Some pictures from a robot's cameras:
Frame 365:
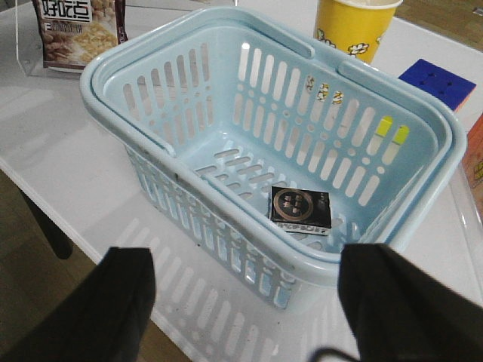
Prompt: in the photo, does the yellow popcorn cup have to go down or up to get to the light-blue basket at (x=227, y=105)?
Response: Down.

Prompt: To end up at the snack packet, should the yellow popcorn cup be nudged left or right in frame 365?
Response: Left.

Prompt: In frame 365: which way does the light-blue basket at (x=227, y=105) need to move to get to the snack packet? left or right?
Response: Left.

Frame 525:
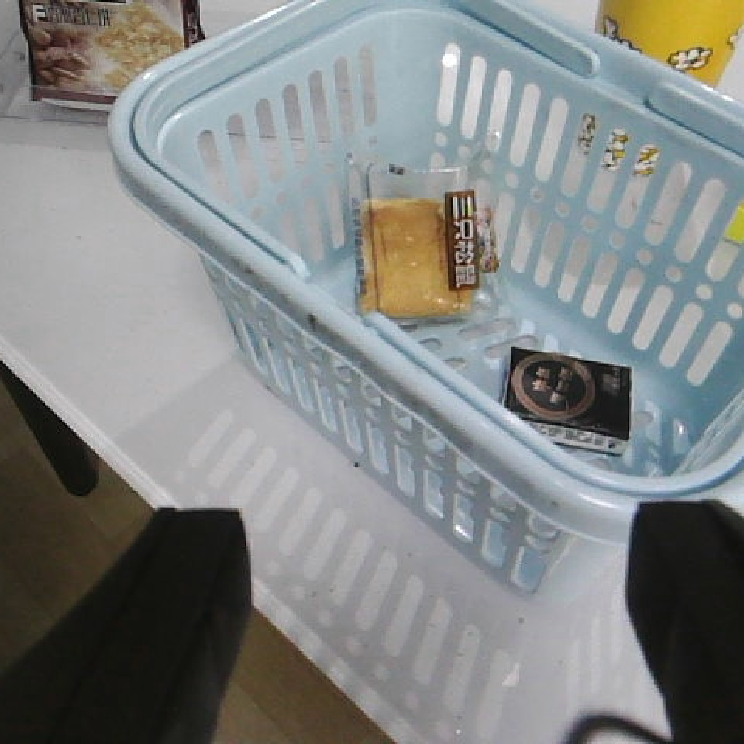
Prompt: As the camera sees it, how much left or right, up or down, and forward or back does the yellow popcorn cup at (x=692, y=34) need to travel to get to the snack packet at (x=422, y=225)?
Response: Left by 17.7 cm, down by 13.1 cm and back by 4.0 cm.

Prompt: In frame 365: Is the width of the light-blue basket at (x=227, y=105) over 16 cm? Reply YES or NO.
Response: YES.

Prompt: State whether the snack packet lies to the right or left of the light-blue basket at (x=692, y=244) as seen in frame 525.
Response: Left.

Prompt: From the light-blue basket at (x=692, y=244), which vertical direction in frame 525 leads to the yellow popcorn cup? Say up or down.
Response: Up.

